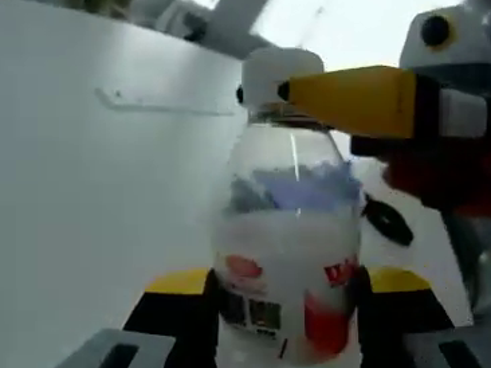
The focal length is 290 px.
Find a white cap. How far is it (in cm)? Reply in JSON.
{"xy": [268, 65], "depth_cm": 9.9}
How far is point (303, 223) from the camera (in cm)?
8.3
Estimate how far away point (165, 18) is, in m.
2.60
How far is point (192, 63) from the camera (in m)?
0.76
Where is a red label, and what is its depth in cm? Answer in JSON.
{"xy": [242, 266], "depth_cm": 8.7}
